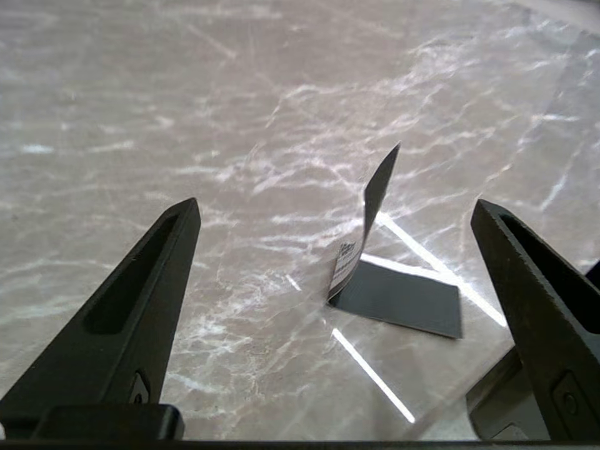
> Give me the range from the camera to the dark grey bent strip near column 395, row 274.
0.202 meters
> Depth to the surface at column 252, row 304, please.
0.176 meters
> How far is it from the surface at column 274, row 275 over to the dark grey bent strip near column 395, row 274?
0.061 meters
> Please report the distance between the lens and the surface at column 304, row 412.
0.144 meters
> which one is more distant the surface at column 0, row 321 or the surface at column 274, row 275
The surface at column 274, row 275
> Looking at this photo, is the surface at column 86, row 357 farther from the camera than the surface at column 240, row 185?
No
> What distance is there between the surface at column 86, row 357 and the surface at column 379, row 407?
0.115 meters
> Tell me the distance from the viewpoint to the surface at column 379, row 407.
0.150 meters
